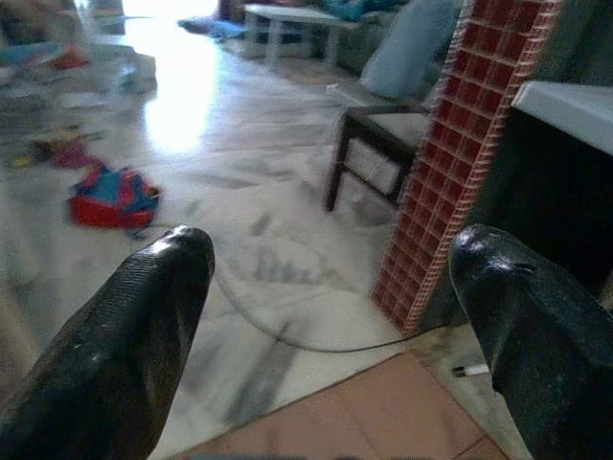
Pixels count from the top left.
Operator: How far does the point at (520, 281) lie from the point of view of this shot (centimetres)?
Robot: Around 7.4 centimetres.
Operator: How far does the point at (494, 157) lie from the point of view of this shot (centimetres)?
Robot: Around 77.3 centimetres.
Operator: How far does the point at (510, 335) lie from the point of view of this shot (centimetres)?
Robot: Around 7.5 centimetres.
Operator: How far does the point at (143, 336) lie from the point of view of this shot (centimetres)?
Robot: Around 6.3 centimetres.
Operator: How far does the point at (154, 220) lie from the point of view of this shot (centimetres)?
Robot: Around 128.3 centimetres.
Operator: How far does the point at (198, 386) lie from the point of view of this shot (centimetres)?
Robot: Around 84.6 centimetres.
